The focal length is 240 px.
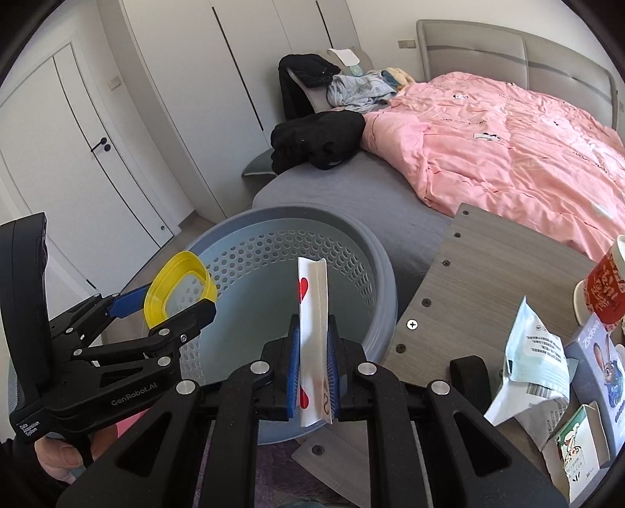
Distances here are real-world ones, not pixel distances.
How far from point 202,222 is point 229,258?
5.186 ft

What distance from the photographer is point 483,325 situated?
15.3 cm

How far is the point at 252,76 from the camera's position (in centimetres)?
112.7

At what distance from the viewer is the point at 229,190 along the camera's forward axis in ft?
4.493

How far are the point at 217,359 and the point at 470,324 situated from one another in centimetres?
31.8

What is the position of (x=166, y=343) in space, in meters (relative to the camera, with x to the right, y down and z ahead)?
(-0.079, 0.044, 0.107)

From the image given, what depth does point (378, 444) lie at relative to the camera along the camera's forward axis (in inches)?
1.73

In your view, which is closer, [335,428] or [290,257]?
[335,428]

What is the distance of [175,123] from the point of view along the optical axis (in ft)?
3.104

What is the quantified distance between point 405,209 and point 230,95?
4.155 feet

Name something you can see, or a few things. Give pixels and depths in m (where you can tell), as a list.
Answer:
- bed (351, 195): 0.546 m
- wood-grain worktop (488, 273): 0.179 m
- pale blue pouch (535, 351)
- red paper cup (605, 289)

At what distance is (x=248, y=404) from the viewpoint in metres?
0.058

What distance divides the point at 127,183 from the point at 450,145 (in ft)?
6.072

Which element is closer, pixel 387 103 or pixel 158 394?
pixel 158 394

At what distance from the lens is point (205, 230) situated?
62.93 inches

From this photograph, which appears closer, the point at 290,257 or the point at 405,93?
the point at 290,257

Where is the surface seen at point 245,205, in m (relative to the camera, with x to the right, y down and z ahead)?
(-0.442, -0.366, 1.496)

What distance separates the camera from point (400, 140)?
0.491m
